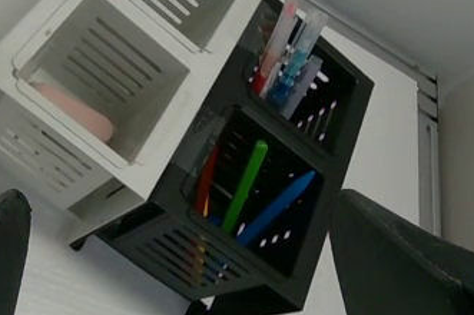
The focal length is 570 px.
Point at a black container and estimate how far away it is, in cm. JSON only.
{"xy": [262, 278], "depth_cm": 30.9}
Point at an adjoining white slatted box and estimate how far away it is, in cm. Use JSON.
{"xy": [136, 32], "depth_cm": 32.9}
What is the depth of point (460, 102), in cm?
74.1
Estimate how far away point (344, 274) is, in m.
0.134
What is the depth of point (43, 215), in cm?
38.6
